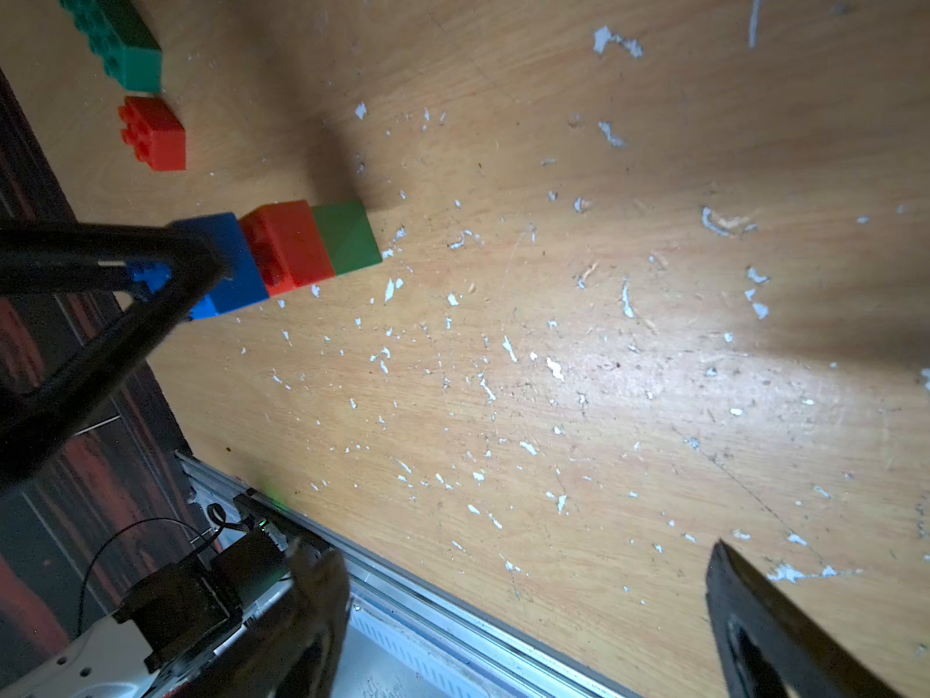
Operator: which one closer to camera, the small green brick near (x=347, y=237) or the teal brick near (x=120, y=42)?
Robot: small green brick
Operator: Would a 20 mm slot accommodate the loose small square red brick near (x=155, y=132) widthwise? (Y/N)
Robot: N
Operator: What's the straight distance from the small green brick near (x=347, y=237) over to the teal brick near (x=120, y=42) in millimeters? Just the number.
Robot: 207
